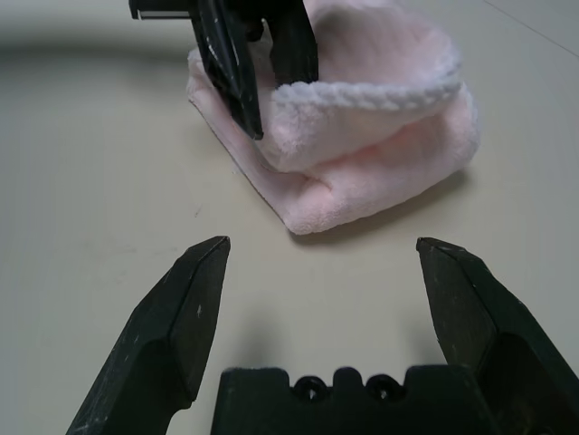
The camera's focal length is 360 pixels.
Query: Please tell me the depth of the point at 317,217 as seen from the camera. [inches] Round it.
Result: 7
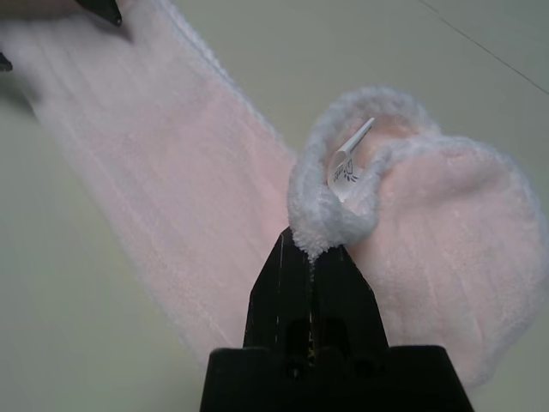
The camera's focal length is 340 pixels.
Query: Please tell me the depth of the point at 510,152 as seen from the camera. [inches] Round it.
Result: 11
